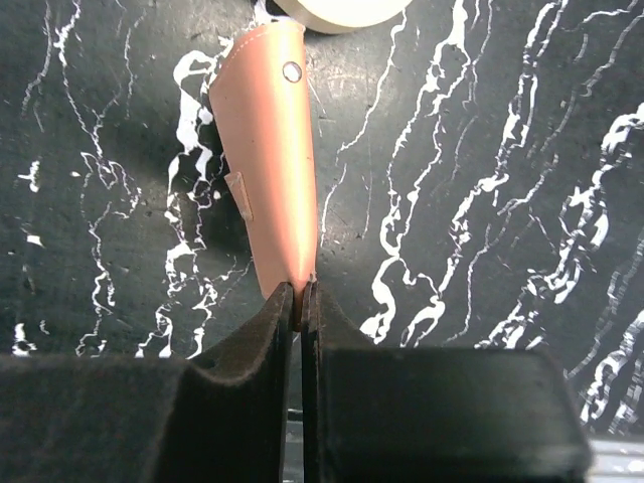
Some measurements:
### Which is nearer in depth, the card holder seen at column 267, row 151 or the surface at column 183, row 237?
the card holder seen at column 267, row 151

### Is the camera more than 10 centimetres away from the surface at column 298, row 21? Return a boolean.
true

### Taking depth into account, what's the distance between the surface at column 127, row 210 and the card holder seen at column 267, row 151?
around 12.1 centimetres

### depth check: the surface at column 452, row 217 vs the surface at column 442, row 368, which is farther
the surface at column 452, row 217

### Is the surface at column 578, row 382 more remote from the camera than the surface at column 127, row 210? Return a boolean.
true

